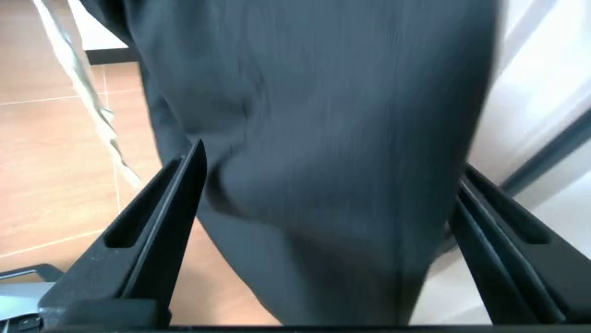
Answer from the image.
how far away is the spot at [95, 55] from the camera in this shot
Use meters. Leave out the unit. 1.61
Which one is deeper in the image, the spot at [253, 307] or the spot at [124, 82]? spot at [124, 82]
How far does the camera sit from the spot at [35, 227] (meters)? Leave out the unit. 1.07
Camera distance of the spot at [151, 162] (meters)? Leave out the unit. 1.33
Tell me which of the spot at [107, 84] and the spot at [441, 313] sits nearer to the lens. spot at [441, 313]
